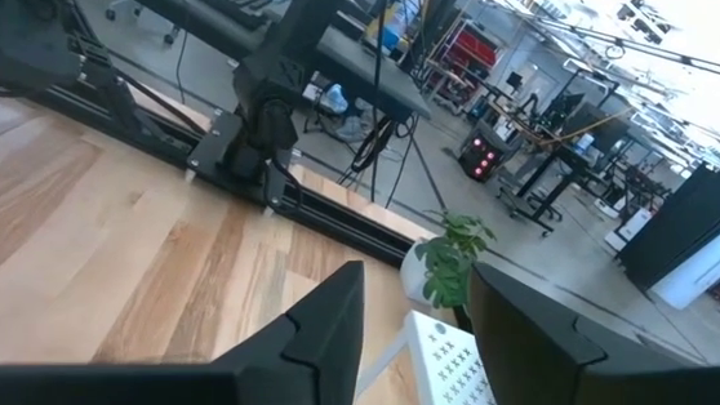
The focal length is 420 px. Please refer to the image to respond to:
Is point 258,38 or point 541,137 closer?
point 258,38

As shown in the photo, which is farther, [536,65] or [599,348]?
[536,65]

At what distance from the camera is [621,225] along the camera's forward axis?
4830 millimetres

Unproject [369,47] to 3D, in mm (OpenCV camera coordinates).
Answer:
(33, -505, 1372)

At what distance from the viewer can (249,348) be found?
0.063 meters

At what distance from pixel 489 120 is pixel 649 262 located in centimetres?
236.5

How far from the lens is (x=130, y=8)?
121.66 inches

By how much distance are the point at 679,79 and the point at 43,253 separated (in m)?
5.695

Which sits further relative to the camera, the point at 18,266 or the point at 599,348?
the point at 18,266

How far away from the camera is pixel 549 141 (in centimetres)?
447.7

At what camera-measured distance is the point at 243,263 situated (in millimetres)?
464

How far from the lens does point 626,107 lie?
4.553 metres

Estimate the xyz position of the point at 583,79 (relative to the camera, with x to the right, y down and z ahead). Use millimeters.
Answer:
(2517, -1383, 4617)

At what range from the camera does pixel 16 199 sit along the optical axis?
37.1 cm

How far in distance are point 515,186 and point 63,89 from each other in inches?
185.74

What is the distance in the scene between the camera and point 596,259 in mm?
4808

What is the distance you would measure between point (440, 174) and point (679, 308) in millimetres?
3276

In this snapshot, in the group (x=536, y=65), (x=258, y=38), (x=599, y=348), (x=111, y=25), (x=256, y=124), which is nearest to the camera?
(x=599, y=348)

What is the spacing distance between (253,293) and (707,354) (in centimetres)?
527.7

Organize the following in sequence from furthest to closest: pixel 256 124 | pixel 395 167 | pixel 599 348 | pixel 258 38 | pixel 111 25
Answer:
pixel 395 167 → pixel 111 25 → pixel 258 38 → pixel 256 124 → pixel 599 348

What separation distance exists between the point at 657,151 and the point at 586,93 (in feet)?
3.439

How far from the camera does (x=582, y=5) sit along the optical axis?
471.9 centimetres

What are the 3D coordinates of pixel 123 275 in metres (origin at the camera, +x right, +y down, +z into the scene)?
(-0.204, 0.063, 0.369)
